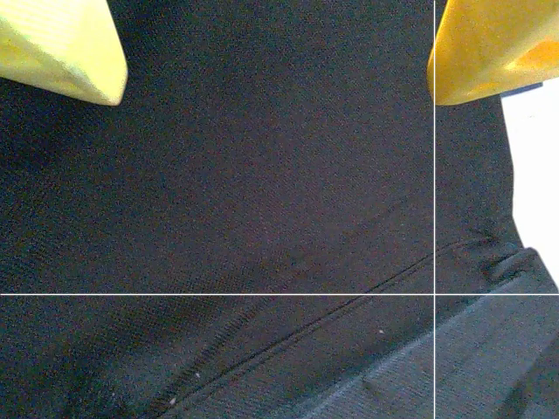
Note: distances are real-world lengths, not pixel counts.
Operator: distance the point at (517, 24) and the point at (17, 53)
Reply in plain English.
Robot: Straight line: 97 mm.
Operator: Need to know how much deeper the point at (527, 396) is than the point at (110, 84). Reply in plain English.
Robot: 79 mm, approximately.
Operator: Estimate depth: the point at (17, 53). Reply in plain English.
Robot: It's about 69 mm away.
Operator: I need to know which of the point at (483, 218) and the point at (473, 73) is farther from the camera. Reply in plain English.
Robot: The farther one is the point at (483, 218).
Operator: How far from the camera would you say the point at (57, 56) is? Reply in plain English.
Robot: Depth: 67 mm.
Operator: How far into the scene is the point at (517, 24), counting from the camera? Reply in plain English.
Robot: The point at (517, 24) sits about 62 mm away.
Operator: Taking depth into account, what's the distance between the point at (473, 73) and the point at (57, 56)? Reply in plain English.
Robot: My estimate is 87 mm.
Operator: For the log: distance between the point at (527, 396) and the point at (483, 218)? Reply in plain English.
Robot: Around 98 mm.
